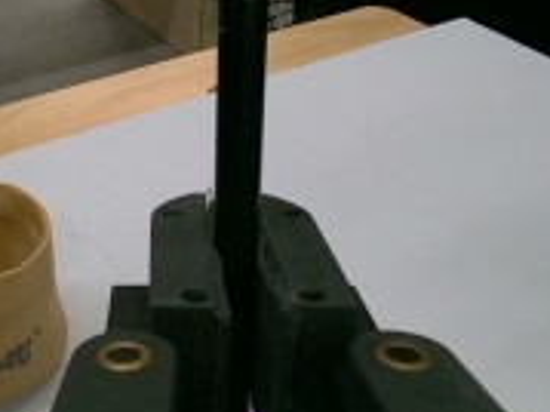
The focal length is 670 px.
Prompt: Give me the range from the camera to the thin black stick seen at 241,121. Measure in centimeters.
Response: 9.0 cm

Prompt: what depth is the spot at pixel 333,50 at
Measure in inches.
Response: 25.0 in

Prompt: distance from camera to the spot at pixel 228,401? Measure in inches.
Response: 3.7 in

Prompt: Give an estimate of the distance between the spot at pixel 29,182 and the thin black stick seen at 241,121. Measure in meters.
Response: 0.349 m

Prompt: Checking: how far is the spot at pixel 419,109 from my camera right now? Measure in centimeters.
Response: 52.4 cm

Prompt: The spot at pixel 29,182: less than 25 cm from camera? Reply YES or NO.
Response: NO

